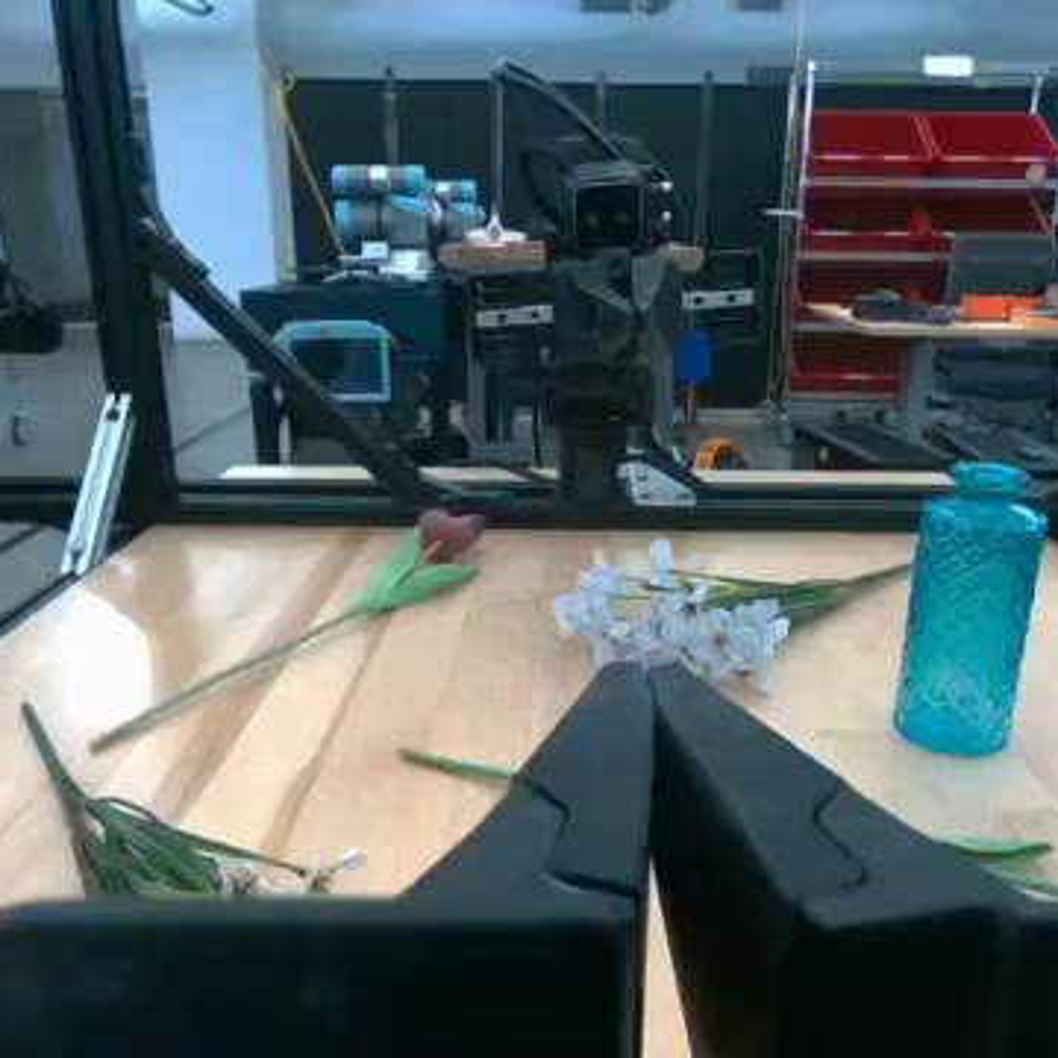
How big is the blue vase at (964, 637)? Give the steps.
Real size ≈ 13.5 cm
Opposite edges: (944, 749), (995, 466)
Size in the image = √((995 - 944)² + (749 - 466)²) = 288 px
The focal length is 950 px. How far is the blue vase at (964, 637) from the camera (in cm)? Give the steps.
Depth = focal length · real size / size in the image = 950 · 13.5 / 288 = 44.5 cm
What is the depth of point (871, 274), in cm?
424.1
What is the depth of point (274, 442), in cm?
290.1
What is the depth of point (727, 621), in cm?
51.3
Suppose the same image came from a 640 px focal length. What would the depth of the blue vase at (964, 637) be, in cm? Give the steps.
Depth = focal length · real size / size in the image = 640 · 13.5 / 288 = 30.0 cm
